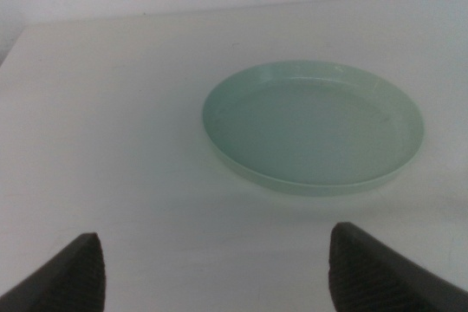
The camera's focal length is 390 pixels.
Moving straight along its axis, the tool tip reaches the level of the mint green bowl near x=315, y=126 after 24.5 cm.
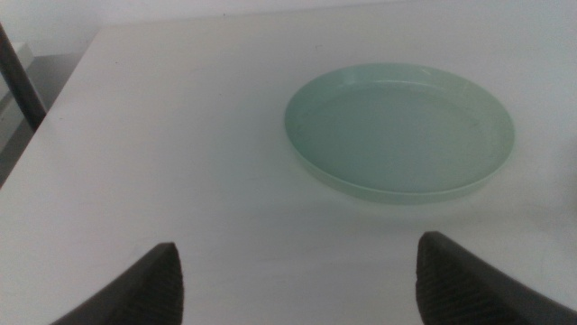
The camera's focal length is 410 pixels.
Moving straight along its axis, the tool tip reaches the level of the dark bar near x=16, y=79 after 28.4 cm.
